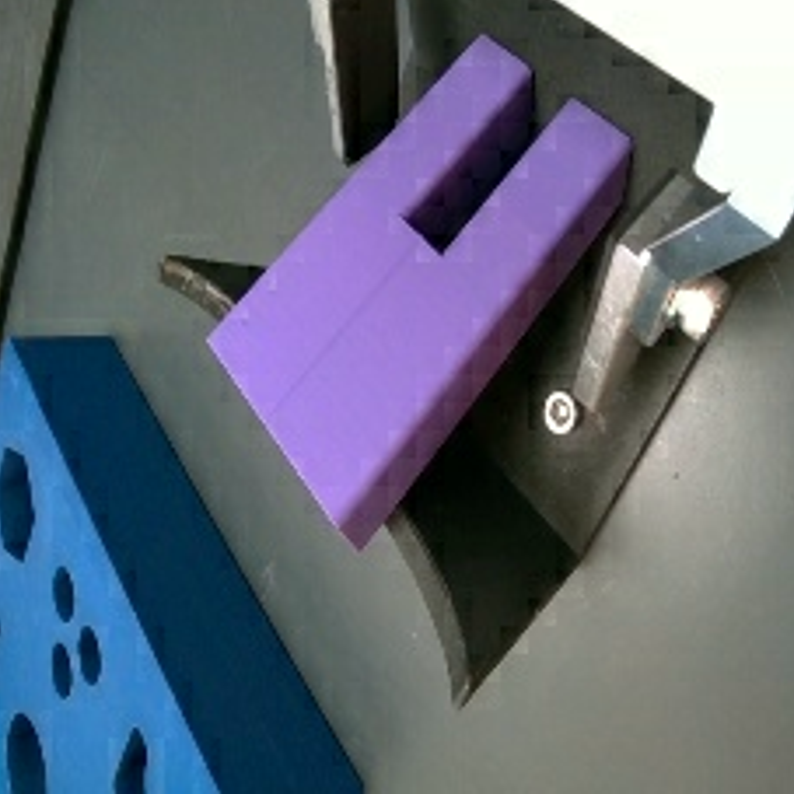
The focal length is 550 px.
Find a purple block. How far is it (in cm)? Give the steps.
Location: (372, 337)
Endpoints: (283, 447), (531, 117)
Size in pixels = √((531 - 283)² + (447 - 117)²) = 413 px
Actual size ≈ 9.9 cm
Distance = focal length × actual size / size in pixels = 550 × 9.9 / 413 = 13.2 cm
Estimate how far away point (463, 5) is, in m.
0.160
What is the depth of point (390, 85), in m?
0.155
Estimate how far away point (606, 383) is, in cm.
13.2
